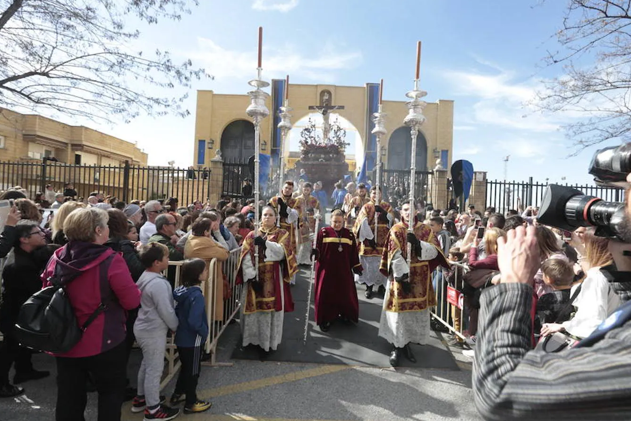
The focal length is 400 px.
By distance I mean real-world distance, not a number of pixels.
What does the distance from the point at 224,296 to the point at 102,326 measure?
7.22 ft

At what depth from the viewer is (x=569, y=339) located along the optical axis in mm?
2911

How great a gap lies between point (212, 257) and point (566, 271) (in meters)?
3.55

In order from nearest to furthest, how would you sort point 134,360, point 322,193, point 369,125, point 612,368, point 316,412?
point 612,368 < point 316,412 < point 134,360 < point 322,193 < point 369,125

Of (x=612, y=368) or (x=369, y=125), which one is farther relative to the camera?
(x=369, y=125)

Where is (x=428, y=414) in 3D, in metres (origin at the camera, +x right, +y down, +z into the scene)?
(1.03, 1.85, 3.60)

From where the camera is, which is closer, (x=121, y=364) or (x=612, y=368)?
(x=612, y=368)

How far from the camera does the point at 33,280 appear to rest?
3.70 meters

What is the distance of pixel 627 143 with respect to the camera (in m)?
1.27

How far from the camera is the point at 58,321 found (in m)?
2.50

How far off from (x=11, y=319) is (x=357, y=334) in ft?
13.0

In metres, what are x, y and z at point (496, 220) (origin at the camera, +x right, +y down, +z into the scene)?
(2.65, 0.15, 5.81)

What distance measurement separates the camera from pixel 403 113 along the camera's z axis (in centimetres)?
2719

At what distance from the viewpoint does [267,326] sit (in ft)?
15.7

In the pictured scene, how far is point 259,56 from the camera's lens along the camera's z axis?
4.77 m

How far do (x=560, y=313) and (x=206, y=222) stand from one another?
3640 millimetres

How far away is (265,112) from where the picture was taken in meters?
5.13

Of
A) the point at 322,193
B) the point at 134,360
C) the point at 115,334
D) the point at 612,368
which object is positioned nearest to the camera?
the point at 612,368

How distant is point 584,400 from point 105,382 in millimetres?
2882

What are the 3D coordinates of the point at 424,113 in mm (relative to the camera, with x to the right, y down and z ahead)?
(7287, -6471, 26470)

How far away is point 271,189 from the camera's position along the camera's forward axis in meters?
18.3

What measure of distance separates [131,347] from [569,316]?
13.8 ft

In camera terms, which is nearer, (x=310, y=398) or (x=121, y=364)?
(x=121, y=364)
